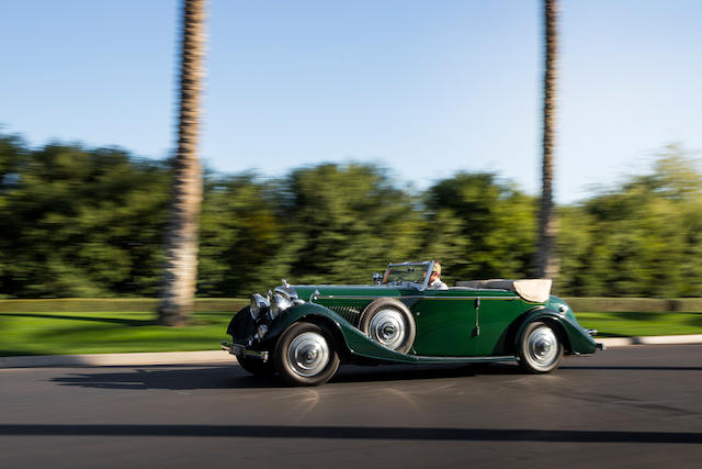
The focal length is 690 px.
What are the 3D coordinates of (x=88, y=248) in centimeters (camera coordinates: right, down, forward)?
(-795, 43, 2075)

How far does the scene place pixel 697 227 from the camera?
2916 cm

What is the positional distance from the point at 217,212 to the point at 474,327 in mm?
14498

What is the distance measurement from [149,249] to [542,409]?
1700cm

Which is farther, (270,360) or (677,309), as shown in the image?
(677,309)

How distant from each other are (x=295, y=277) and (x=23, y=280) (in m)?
8.38

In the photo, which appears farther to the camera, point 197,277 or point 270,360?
point 197,277

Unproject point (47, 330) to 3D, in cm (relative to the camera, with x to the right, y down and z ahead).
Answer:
(-574, 180, 1297)

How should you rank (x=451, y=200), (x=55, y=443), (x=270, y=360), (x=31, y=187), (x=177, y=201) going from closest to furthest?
1. (x=55, y=443)
2. (x=270, y=360)
3. (x=177, y=201)
4. (x=31, y=187)
5. (x=451, y=200)

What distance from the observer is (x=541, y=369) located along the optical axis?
30.5 feet

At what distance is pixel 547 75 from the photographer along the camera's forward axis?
1722 cm

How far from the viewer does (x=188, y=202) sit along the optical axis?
44.7 feet

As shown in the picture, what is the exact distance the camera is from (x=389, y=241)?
23.2 meters

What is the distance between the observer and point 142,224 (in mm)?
21500

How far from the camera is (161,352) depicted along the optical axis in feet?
35.6

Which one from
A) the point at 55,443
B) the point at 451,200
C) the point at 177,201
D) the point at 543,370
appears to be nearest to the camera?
the point at 55,443

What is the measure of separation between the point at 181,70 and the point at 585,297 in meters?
18.3

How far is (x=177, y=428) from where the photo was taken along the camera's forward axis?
5.74 metres

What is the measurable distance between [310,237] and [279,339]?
49.2ft

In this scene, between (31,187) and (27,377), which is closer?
(27,377)

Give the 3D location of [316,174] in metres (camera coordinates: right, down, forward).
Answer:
(-1.15, -2.01, 22.89)

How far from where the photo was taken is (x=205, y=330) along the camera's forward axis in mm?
13328

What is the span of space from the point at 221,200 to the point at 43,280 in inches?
233
